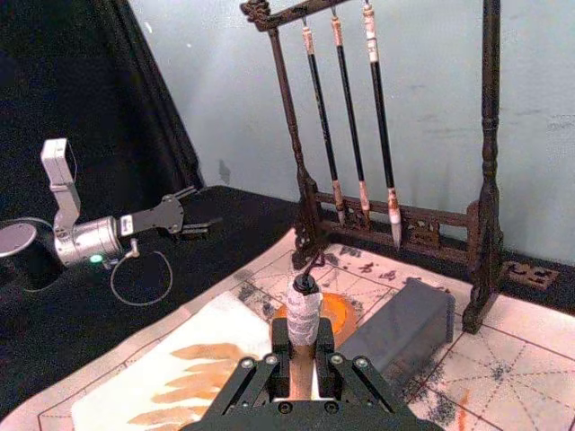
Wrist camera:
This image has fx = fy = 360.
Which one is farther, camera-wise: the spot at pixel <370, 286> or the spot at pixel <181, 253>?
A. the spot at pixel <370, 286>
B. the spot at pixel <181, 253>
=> B
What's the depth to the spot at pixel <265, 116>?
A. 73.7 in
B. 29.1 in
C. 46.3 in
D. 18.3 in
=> B
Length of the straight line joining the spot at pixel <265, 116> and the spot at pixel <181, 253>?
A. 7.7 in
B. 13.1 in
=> B
